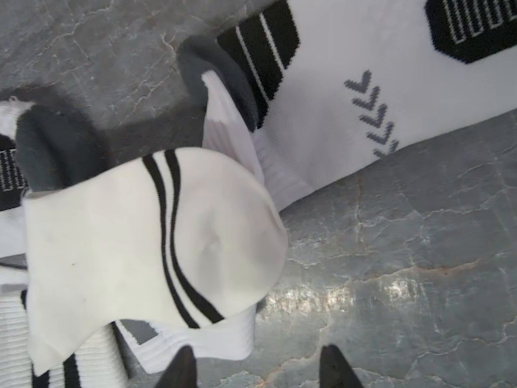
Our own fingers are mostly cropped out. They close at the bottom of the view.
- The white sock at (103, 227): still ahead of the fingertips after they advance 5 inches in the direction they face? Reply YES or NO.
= NO
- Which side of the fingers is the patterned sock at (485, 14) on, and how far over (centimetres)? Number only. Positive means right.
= 10.4
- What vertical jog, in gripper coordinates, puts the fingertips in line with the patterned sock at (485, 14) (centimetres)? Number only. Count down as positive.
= -8.6
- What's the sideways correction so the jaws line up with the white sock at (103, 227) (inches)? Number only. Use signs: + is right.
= -2.9
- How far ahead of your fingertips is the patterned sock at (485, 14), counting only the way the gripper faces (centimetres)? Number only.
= 10.3
